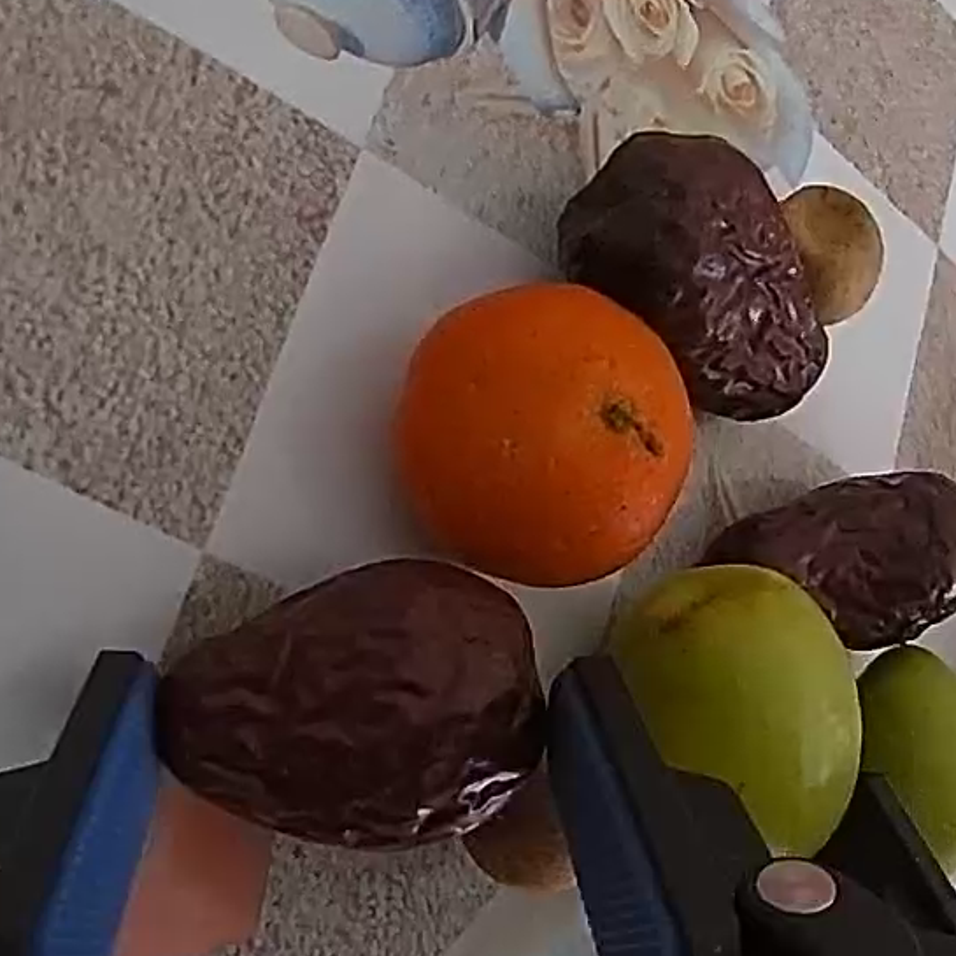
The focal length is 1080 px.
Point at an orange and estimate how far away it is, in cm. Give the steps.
Location: (544, 430)
Opposite edges: (542, 285), (542, 585)
Size in the image = 585 - 285 = 300 px
Physical size ~ 3.7 cm
Distance = focal length * physical size / size in the image = 1080 * 3.7 / 300 = 13.3 cm
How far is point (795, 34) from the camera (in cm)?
19.9
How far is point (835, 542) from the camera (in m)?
0.162
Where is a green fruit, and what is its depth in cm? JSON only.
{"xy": [739, 667], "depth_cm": 13.2}
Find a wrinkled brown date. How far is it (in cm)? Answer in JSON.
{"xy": [378, 707], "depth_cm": 11.1}
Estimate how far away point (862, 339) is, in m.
0.200
